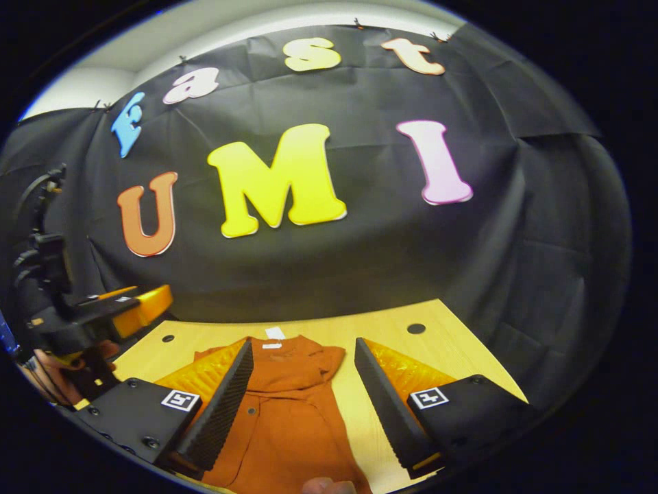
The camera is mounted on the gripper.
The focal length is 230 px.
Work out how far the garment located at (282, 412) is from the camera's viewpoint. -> 31.4 cm
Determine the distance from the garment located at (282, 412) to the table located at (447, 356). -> 40.7 cm
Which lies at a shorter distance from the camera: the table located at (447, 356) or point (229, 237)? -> the table located at (447, 356)
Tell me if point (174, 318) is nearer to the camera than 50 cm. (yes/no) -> no
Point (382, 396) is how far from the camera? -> 8.2 cm
